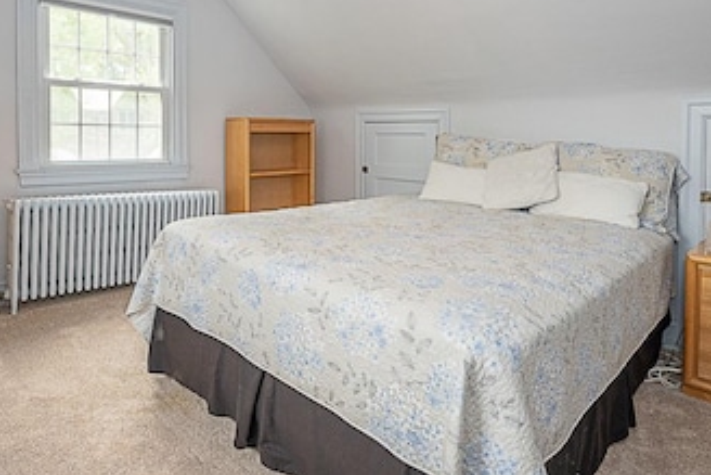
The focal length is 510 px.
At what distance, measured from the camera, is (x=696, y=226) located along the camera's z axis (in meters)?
3.01

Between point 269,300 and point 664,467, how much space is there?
1.47m

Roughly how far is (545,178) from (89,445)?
257 centimetres

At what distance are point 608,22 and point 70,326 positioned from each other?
3.39 m

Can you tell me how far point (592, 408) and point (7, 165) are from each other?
338cm

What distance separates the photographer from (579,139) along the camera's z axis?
3.36 metres

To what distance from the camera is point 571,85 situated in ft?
10.6

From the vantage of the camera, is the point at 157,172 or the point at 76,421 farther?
the point at 157,172

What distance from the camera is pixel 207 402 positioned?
85.9 inches

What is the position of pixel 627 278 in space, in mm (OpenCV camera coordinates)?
(963, 116, 2011)

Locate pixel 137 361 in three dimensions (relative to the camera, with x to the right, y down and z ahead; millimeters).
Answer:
(-1097, 580, 2584)

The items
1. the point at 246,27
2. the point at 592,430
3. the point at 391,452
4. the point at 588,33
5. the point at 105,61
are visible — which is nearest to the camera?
the point at 391,452

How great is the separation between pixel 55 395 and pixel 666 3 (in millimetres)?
3301

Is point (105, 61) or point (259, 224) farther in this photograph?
point (105, 61)

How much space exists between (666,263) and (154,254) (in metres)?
2.39

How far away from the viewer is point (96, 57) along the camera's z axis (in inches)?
131

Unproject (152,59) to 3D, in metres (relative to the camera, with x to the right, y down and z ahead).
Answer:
(-1.58, -1.39, 3.65)

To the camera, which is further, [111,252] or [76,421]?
[111,252]

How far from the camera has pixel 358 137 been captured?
14.8 feet

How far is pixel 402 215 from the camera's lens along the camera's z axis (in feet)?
9.23

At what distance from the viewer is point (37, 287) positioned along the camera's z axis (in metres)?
3.12

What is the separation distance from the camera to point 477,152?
3546mm

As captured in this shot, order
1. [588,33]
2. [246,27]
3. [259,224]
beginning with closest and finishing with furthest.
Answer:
[259,224] → [588,33] → [246,27]
